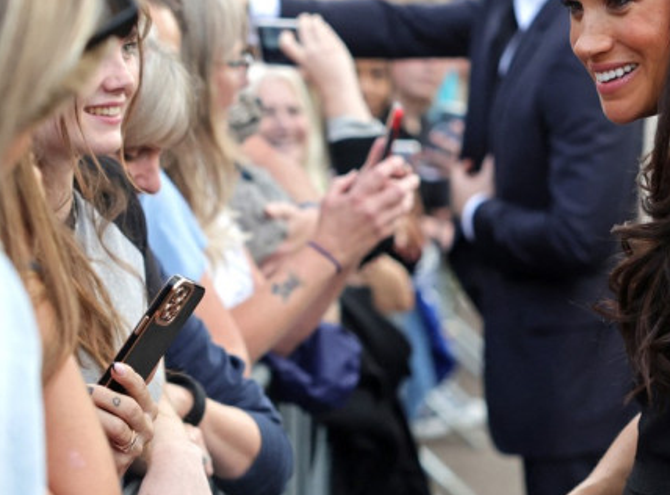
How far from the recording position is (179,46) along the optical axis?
3.72 meters

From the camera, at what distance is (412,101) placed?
830 centimetres

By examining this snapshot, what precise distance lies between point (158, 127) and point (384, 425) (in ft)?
6.77

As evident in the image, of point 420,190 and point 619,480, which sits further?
point 420,190

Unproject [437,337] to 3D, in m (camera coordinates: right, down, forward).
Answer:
(0.50, 0.44, 8.02)

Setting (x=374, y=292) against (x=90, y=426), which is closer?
(x=90, y=426)

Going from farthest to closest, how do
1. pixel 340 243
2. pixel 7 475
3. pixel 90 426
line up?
1. pixel 340 243
2. pixel 90 426
3. pixel 7 475

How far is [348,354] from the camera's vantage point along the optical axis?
437 cm

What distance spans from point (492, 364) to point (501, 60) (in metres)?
0.87

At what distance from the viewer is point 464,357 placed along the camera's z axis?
450 inches

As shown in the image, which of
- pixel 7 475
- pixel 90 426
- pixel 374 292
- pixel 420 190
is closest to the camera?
pixel 7 475

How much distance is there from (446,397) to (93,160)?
7.61 meters

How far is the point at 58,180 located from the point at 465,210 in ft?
7.24

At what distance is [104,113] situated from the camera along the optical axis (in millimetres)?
2711

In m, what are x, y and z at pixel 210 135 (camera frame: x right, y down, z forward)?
(-0.29, -0.26, 3.81)

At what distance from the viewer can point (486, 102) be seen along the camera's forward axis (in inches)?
184

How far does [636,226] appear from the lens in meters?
2.39

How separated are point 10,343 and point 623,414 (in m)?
2.96

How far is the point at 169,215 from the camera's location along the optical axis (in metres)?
3.20

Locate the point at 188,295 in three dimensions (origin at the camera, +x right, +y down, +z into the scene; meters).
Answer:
(-0.20, 0.07, 2.31)

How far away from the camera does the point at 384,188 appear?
12.7 ft

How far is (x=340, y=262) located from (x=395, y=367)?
60.4 inches

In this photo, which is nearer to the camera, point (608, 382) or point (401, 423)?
point (608, 382)
